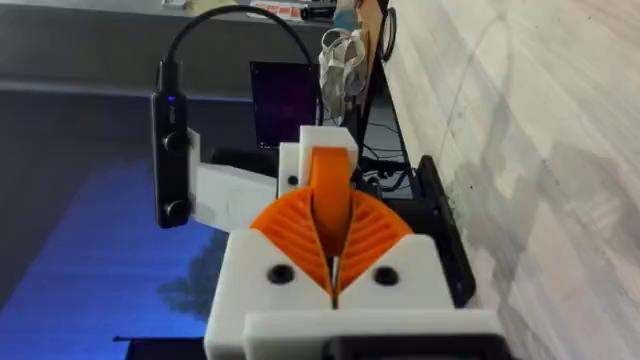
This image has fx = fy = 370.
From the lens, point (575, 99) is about twenty-five centimetres away.
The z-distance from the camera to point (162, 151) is thirty-three centimetres.
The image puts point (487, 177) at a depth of thirty-six centimetres.
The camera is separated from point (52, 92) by two hundred sixty-nine centimetres.
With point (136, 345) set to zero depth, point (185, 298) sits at forty centimetres.
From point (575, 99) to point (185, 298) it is two hundred eleven centimetres.
